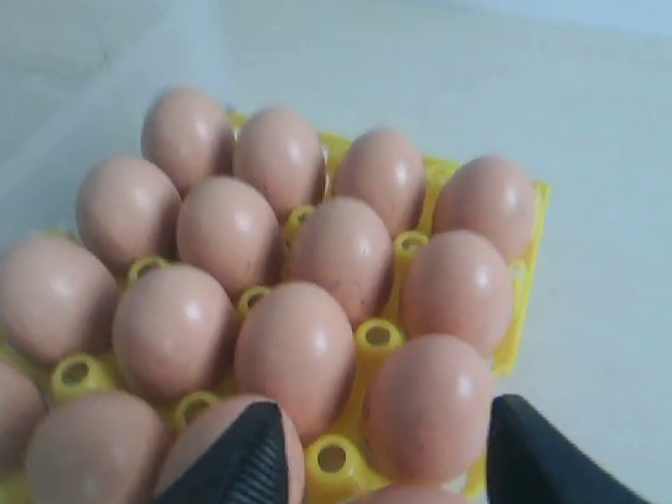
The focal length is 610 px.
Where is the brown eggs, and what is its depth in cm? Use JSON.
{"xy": [299, 348], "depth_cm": 19.3}
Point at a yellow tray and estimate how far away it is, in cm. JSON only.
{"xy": [332, 458], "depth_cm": 19.7}
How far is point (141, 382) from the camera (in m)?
0.206
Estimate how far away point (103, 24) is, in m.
0.455
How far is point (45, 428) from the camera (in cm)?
18.0
